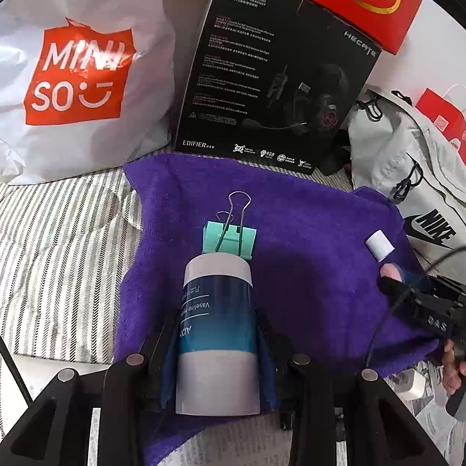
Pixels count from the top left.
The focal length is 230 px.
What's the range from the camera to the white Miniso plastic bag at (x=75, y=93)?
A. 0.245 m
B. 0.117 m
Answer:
B
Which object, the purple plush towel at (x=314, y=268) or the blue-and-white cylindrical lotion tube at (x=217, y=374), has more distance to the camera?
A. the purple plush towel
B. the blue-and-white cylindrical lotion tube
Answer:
A
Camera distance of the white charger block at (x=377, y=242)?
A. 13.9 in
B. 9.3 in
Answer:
B
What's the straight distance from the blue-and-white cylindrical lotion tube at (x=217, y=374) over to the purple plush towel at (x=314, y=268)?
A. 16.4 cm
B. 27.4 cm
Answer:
A
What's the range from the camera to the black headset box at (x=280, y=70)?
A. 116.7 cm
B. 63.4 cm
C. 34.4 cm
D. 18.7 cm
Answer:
D
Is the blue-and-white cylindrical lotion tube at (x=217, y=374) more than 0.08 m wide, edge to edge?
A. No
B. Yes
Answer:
A
